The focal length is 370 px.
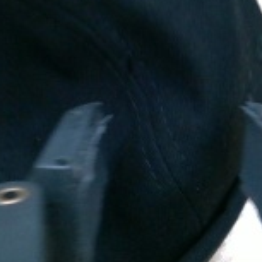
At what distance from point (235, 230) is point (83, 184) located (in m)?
0.100

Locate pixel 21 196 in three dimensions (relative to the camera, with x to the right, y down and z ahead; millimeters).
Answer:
(-20, 12, 70)

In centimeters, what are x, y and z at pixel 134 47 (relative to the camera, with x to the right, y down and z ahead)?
(0.1, -3.1, 13.4)

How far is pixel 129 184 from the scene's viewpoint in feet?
0.419

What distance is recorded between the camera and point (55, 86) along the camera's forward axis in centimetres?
14.8

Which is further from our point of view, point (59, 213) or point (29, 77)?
point (29, 77)

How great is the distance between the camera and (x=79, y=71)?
0.143 meters

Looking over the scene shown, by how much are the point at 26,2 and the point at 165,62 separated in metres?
0.052

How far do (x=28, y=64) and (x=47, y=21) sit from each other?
2.1 cm

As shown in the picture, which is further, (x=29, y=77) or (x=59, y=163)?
(x=29, y=77)

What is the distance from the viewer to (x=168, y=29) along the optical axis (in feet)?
0.410

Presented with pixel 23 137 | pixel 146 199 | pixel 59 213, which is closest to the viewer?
pixel 59 213

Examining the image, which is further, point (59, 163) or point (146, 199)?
point (146, 199)

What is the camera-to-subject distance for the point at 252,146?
92 millimetres

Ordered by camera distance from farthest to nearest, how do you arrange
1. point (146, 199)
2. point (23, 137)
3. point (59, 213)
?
point (23, 137), point (146, 199), point (59, 213)

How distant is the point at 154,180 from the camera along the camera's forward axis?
127mm

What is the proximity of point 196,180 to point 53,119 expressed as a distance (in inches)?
2.43

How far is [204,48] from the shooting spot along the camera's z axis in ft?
0.419

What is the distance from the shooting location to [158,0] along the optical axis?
0.124 metres

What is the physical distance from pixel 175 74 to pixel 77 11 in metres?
0.042

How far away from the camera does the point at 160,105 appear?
131 mm

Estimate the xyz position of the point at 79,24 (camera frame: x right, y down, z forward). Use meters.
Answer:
(-0.019, -0.039, 0.134)

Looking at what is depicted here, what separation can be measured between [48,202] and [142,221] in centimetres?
6.1
